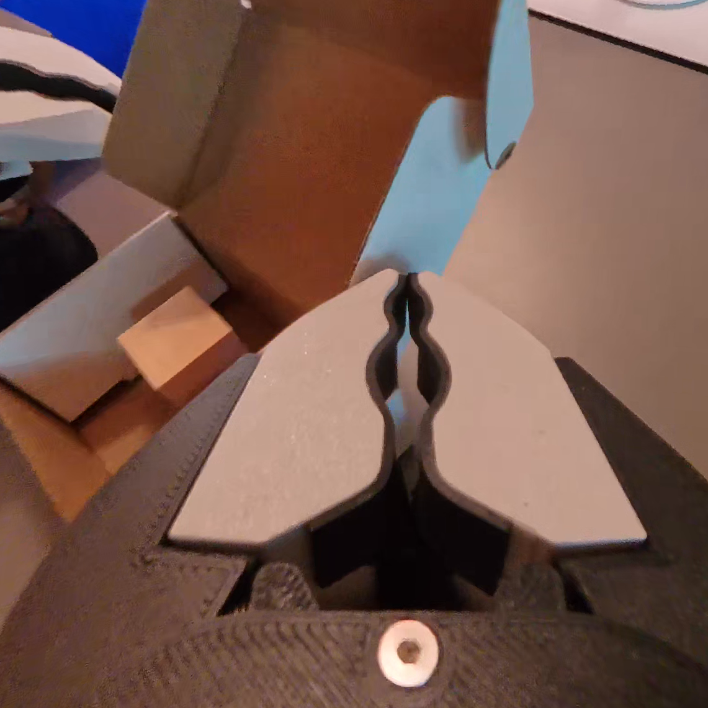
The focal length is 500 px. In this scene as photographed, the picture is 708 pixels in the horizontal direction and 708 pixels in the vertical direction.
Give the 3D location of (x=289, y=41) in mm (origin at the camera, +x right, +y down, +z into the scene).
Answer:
(-25, -128, 196)

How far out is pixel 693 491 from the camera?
6.8 centimetres

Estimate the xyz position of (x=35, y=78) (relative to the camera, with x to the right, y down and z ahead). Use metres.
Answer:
(-0.131, -0.117, 0.215)

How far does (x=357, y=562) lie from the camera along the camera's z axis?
0.259ft

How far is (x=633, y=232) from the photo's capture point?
0.248 metres

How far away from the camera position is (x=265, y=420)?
8.5cm

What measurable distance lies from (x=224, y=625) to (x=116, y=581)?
0.057 feet

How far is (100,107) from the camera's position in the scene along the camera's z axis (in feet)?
0.719

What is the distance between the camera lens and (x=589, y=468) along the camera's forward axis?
2.85 inches

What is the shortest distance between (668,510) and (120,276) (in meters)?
0.245

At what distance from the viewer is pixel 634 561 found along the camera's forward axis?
0.202 ft

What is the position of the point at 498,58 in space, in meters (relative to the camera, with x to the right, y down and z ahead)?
(0.037, -0.076, 0.117)

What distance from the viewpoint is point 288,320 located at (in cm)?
23.2

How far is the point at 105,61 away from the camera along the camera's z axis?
1.229 feet
